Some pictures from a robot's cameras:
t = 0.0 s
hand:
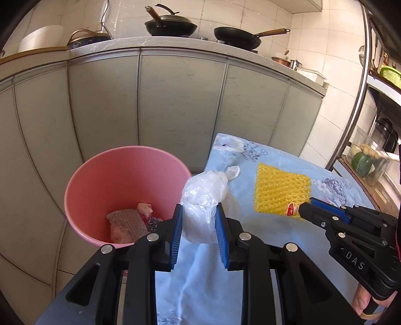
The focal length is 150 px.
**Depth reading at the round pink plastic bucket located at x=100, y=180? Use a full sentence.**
The camera is separated from the round pink plastic bucket located at x=100, y=180 by 11 inches.

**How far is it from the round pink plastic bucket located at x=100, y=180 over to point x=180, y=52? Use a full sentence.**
The Euclidean distance from the round pink plastic bucket located at x=100, y=180 to point x=180, y=52 measures 24 inches.

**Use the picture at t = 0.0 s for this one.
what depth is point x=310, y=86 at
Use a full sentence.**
Point x=310, y=86 sits 27 inches from the camera.

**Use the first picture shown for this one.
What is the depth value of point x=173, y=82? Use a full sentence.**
The camera sees point x=173, y=82 at a depth of 24 inches.

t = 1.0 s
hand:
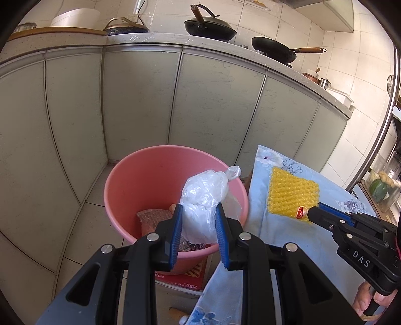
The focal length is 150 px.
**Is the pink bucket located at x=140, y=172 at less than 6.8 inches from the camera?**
nope

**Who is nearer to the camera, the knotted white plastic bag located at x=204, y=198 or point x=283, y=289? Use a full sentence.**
Between the knotted white plastic bag located at x=204, y=198 and point x=283, y=289, the one that comes first in depth is point x=283, y=289.

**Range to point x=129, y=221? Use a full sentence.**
From where the picture was taken, point x=129, y=221 is about 11 inches away.

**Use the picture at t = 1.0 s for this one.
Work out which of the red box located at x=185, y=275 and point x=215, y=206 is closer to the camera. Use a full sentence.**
Between the red box located at x=185, y=275 and point x=215, y=206, the one closer to the camera is point x=215, y=206.

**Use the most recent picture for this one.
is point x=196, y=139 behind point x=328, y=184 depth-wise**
yep

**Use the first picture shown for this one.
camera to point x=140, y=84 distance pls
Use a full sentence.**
The camera is separated from point x=140, y=84 by 23 inches.

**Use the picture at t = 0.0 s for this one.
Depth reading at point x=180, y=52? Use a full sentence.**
The z-distance from the camera to point x=180, y=52 is 21 inches.

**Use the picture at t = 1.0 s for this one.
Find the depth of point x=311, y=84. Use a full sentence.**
Judging by eye, point x=311, y=84 is 22 inches from the camera.

